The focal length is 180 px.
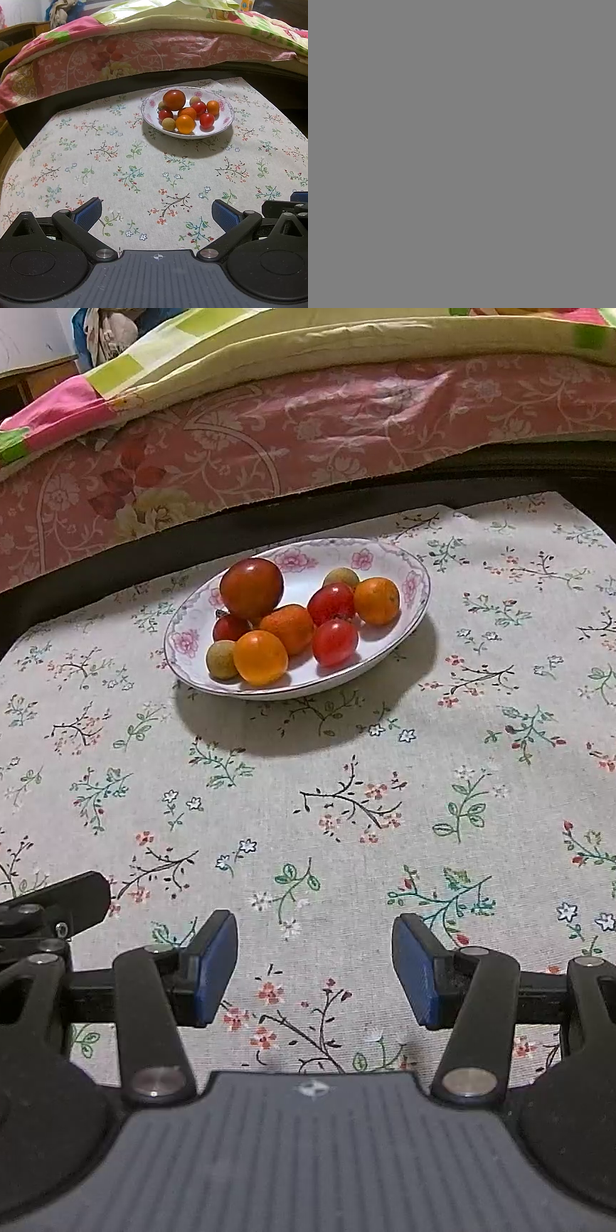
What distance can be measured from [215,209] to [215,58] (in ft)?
1.39

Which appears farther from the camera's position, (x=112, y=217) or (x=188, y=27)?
(x=188, y=27)

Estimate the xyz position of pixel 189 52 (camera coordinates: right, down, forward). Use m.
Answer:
(0.088, -0.256, 0.390)

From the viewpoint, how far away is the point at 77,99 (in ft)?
1.34

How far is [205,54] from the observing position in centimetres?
39.3

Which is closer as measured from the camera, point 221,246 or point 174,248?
point 221,246

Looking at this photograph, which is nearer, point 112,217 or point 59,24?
point 112,217

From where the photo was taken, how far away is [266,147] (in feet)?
0.91

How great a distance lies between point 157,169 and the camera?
0.27 meters

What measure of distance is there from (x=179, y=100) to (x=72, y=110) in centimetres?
26.2

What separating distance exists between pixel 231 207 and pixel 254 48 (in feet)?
1.69

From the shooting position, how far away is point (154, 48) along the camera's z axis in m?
0.38

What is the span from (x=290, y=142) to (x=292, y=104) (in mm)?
469

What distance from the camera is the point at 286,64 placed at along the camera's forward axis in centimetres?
43.3

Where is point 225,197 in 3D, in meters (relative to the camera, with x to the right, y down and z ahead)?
(0.099, 0.059, 0.225)

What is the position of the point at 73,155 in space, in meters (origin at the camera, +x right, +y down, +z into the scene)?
(-0.144, 0.002, 0.294)

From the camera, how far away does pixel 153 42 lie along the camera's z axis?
368 mm

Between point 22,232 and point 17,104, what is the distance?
0.43 meters

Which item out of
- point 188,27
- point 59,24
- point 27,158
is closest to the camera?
point 27,158

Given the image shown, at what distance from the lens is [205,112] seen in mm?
335

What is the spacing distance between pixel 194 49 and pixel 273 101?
0.39 m

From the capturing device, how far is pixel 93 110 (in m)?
0.39

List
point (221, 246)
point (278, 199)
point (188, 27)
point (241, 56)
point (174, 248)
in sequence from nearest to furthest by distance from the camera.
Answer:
point (221, 246) → point (174, 248) → point (278, 199) → point (188, 27) → point (241, 56)
